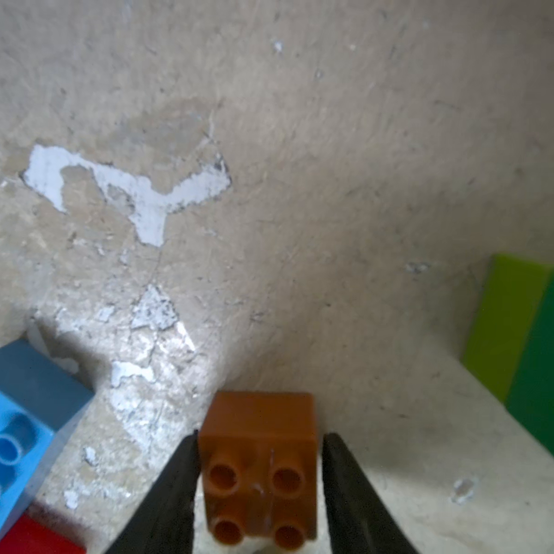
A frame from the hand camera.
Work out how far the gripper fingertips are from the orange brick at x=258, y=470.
0.013 m

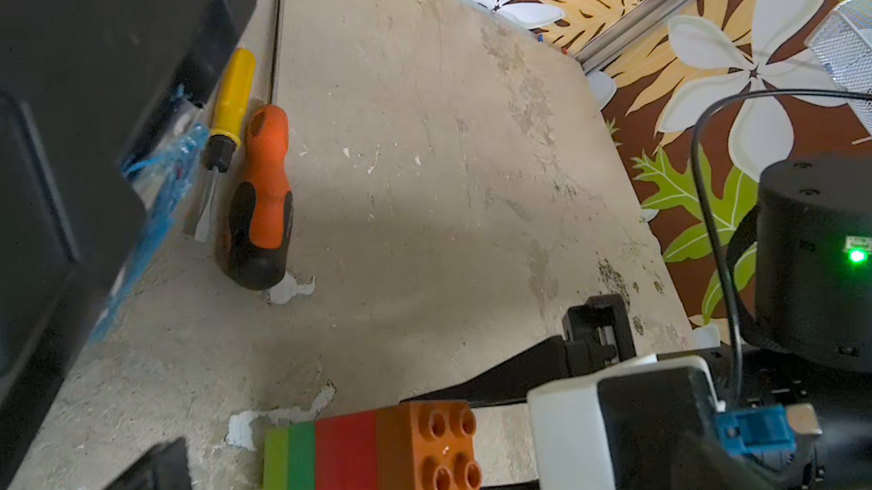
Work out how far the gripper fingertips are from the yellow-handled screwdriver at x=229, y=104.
0.261 m

